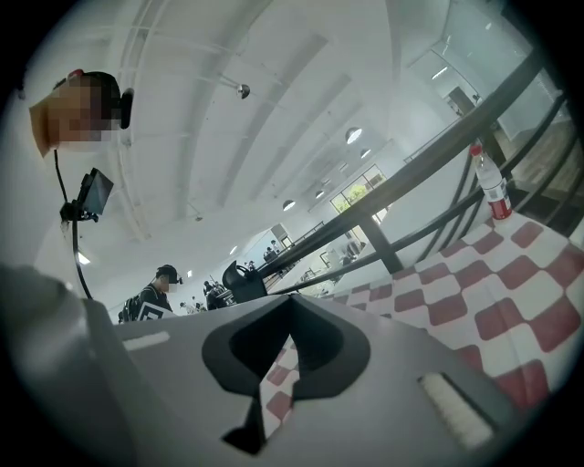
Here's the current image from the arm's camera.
The surface at (x=313, y=105) and the surface at (x=242, y=318): which one is nearer to the camera? Reply in plain English. The surface at (x=242, y=318), it seems.
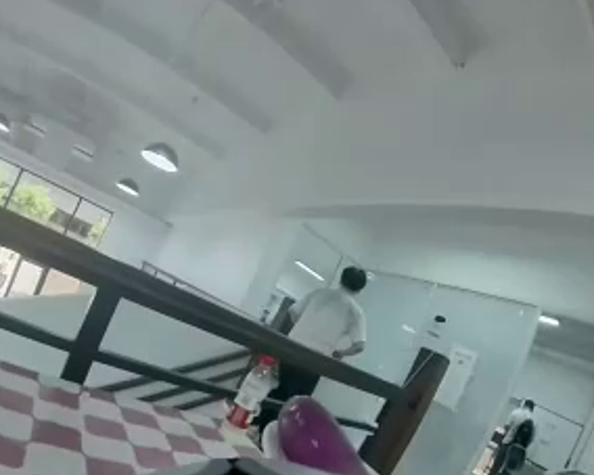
The surface at (x=354, y=404) and the surface at (x=113, y=130): which one is nearer to the camera? Reply in plain English. The surface at (x=354, y=404), it seems.
